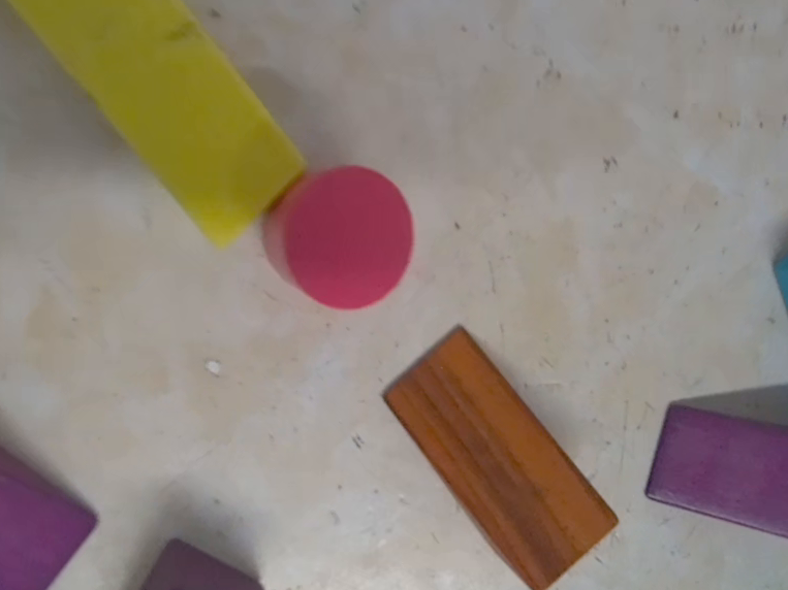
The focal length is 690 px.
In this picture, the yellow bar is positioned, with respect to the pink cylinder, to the left.
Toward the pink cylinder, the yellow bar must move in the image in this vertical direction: down.
